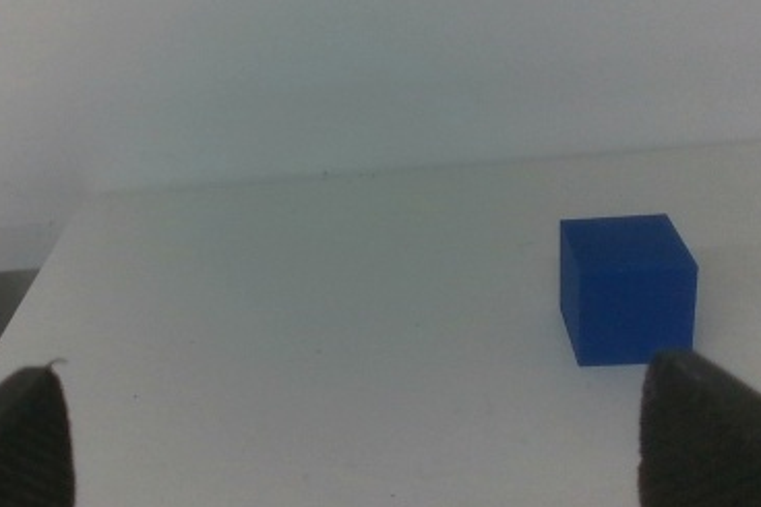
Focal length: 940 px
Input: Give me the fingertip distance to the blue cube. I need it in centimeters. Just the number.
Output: 31.1
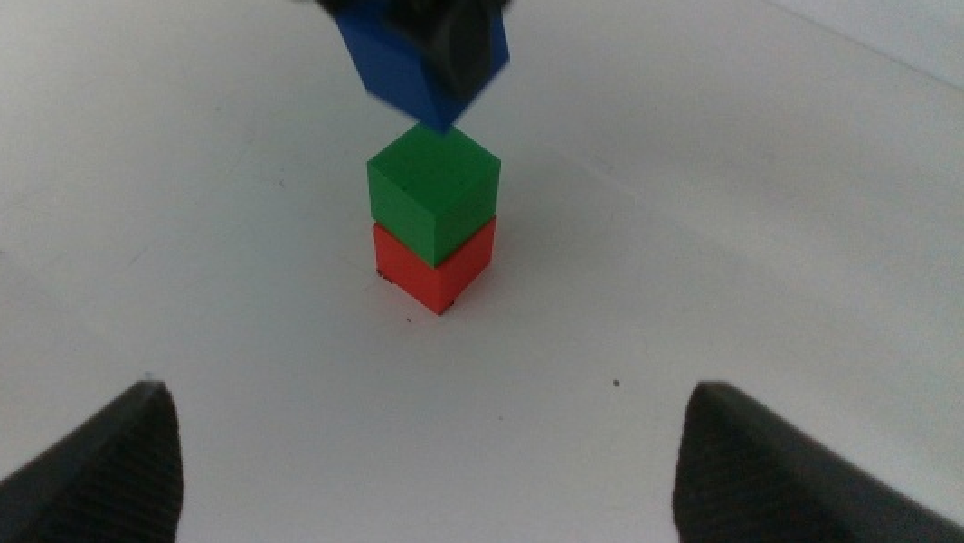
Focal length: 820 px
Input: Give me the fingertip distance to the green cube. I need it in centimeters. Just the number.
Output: 28.8
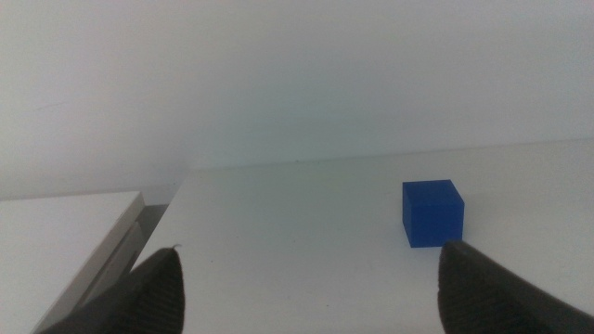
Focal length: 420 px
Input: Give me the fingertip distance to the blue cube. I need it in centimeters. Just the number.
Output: 31.2
